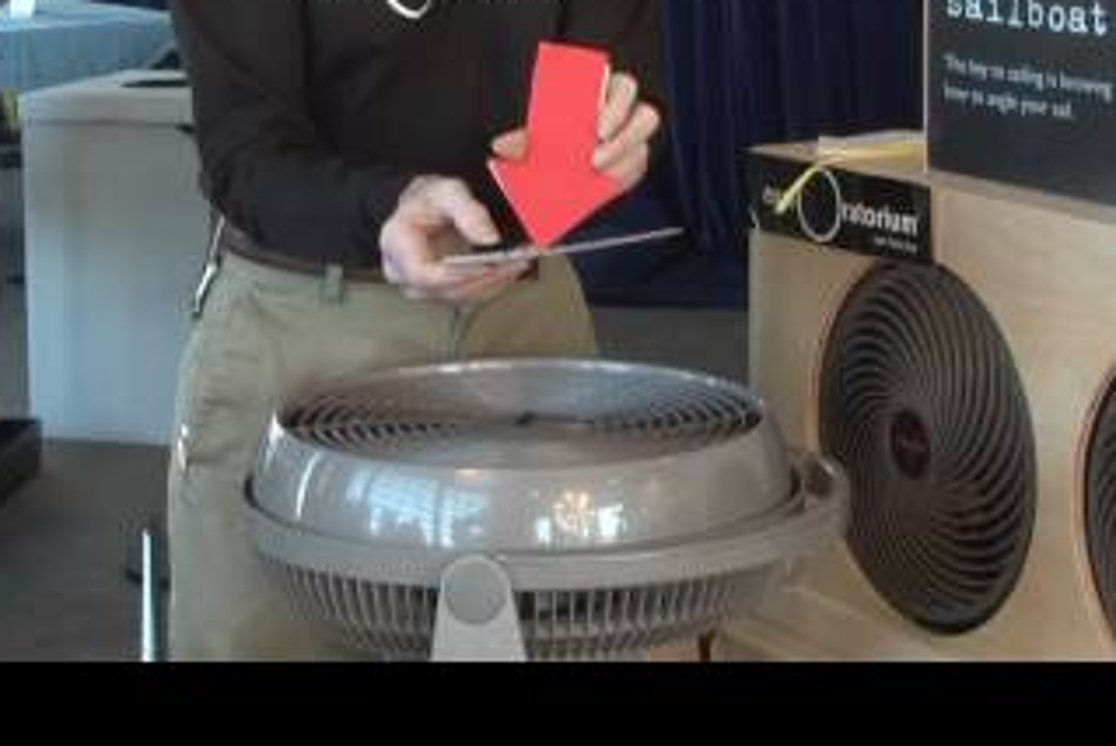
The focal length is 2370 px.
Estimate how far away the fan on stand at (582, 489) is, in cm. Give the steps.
Endpoints: (247, 508), (845, 508)
True size ≈ 37.5 cm
Size in pixels = 845 - 247 = 598 px
Distance from the camera = focal length * true size / size in pixels = 2370 * 37.5 / 598 = 148.6 cm
